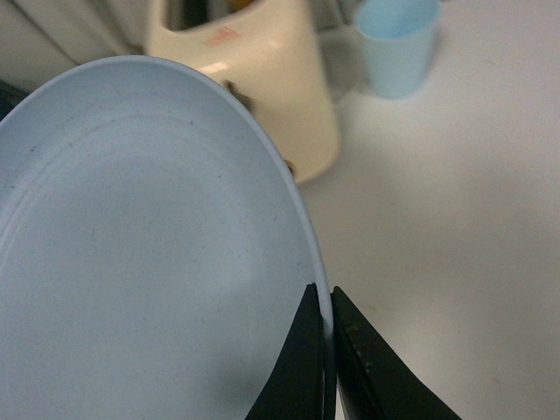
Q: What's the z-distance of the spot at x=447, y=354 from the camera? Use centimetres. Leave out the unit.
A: 25.9
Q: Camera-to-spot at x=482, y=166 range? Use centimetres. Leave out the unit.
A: 32.0
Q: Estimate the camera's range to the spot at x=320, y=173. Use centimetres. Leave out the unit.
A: 35.8
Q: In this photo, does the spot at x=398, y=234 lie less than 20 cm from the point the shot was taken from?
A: no
